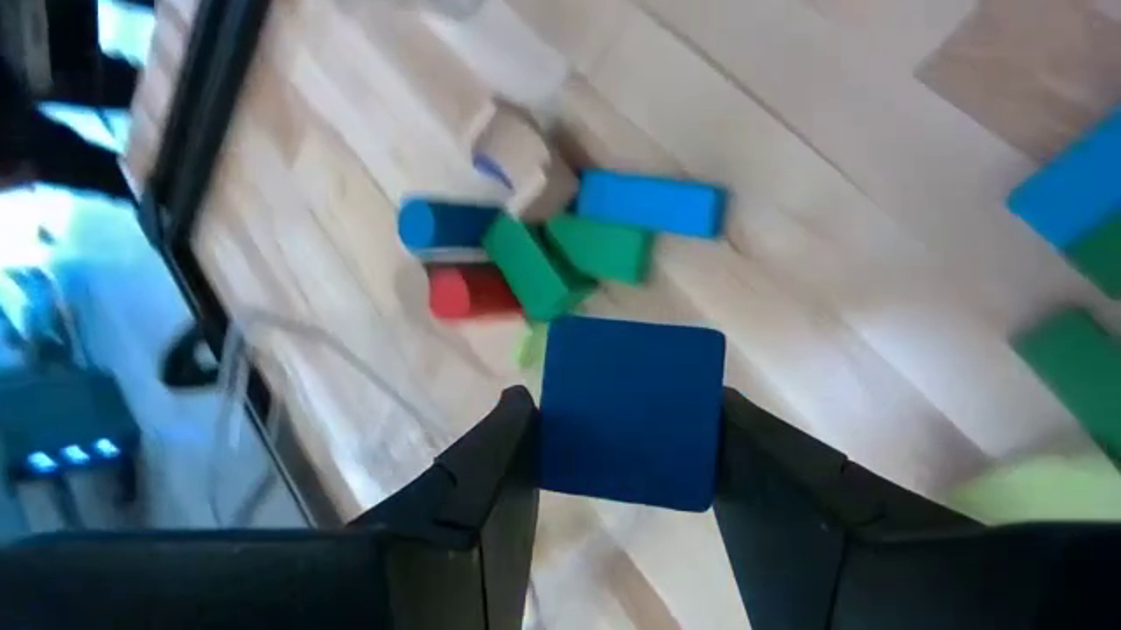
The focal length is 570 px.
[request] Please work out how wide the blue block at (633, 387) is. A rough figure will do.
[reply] ~30mm
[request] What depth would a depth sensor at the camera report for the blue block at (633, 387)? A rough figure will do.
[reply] ~95mm
